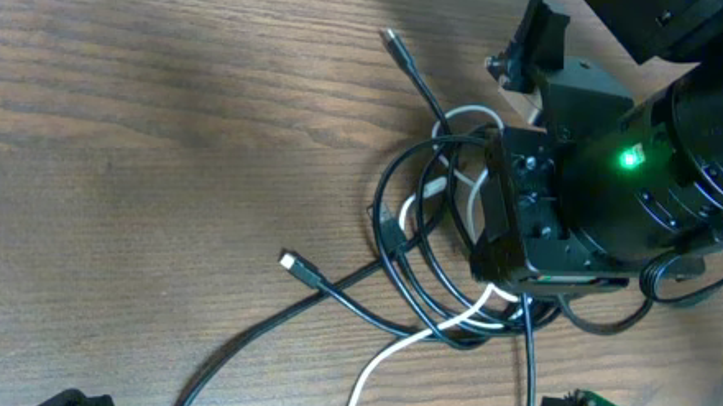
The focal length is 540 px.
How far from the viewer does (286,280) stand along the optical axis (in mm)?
306

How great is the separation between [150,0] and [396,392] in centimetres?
27.8

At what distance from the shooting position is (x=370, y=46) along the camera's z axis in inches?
14.78

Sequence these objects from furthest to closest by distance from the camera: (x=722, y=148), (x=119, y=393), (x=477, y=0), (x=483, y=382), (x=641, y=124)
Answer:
(x=477, y=0) > (x=483, y=382) > (x=119, y=393) > (x=641, y=124) > (x=722, y=148)

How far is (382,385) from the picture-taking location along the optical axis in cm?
31.0

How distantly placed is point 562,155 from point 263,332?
0.18 meters

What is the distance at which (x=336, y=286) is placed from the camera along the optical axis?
0.31m

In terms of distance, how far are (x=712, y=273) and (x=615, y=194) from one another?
0.30m

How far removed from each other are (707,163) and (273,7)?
0.27 meters

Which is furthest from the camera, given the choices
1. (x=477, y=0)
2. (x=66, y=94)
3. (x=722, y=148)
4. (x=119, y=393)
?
(x=477, y=0)

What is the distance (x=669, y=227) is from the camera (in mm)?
198

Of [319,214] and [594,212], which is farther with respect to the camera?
[319,214]

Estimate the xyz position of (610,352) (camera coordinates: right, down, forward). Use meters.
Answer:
(0.175, 0.106, 0.380)

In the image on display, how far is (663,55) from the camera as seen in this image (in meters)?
0.18

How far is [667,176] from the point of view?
18.8cm

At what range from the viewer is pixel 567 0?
1.527 ft

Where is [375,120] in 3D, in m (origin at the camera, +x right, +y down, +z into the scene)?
(0.008, -0.054, 0.360)

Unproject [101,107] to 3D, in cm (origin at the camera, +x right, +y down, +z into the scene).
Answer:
(-14.6, -5.3, 29.3)

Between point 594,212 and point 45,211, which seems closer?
point 594,212

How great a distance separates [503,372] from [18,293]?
28.4 centimetres

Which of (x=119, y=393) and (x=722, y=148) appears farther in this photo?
(x=119, y=393)

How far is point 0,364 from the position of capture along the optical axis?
0.788ft

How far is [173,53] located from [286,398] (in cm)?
21.2
